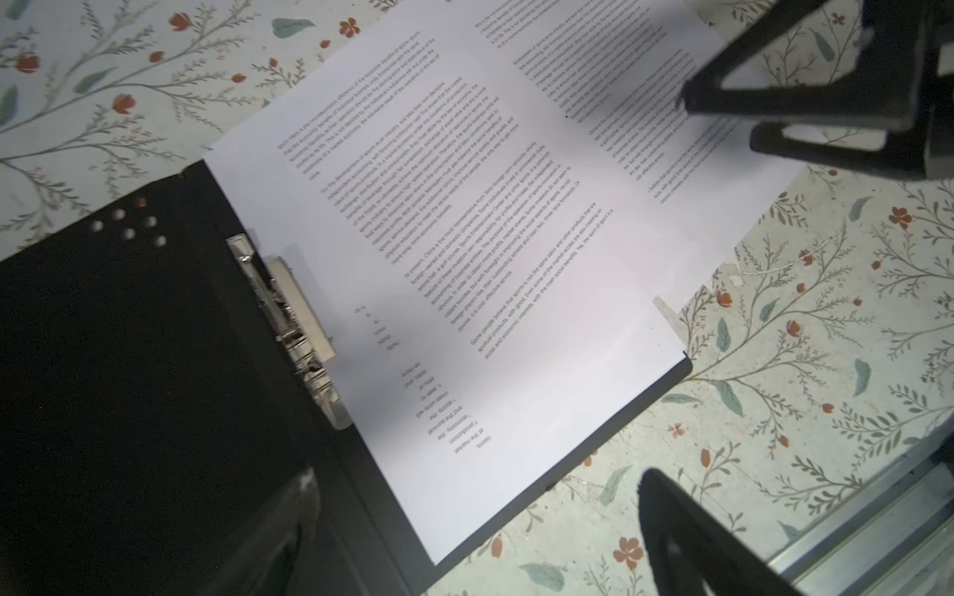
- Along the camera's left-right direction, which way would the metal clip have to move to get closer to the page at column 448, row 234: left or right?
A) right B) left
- A
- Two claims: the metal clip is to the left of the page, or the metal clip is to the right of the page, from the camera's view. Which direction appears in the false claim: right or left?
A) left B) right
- B
